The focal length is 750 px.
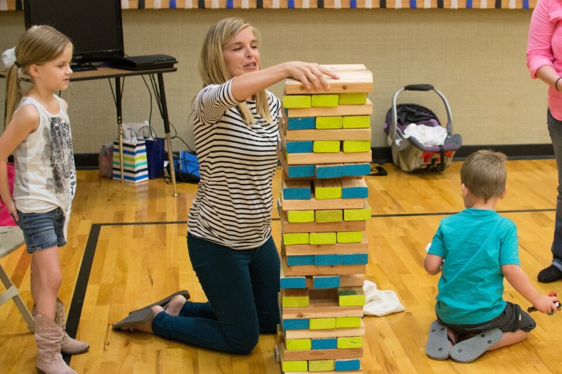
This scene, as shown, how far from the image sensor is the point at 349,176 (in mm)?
2383

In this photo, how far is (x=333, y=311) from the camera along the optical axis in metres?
2.48

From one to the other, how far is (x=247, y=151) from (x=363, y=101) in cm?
48

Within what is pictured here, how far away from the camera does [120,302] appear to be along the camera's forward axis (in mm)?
3270

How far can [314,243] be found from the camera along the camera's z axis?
2385 mm

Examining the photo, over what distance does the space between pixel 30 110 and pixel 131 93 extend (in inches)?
113

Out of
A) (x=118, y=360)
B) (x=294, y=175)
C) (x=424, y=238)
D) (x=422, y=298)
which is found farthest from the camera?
(x=424, y=238)

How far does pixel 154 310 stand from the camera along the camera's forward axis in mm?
2969

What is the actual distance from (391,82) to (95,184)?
226 centimetres

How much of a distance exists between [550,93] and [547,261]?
88 cm

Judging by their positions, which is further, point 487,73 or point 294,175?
point 487,73

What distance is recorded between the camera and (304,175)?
2.32 meters

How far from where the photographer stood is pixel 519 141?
18.9 ft

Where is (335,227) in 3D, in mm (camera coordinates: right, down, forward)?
(175, 130, 2381)

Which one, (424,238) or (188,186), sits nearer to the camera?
(424,238)

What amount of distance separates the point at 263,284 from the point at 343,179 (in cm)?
71

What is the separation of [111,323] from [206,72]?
1.19 meters

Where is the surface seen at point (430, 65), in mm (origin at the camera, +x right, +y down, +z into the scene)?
(1108, -900, 5527)

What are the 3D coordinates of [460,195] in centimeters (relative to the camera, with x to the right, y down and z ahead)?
(115, 5, 478)

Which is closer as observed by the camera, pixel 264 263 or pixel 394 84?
pixel 264 263

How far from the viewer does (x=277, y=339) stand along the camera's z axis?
9.71ft

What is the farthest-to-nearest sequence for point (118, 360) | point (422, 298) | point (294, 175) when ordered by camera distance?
point (422, 298)
point (118, 360)
point (294, 175)

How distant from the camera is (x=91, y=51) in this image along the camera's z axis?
14.9 feet
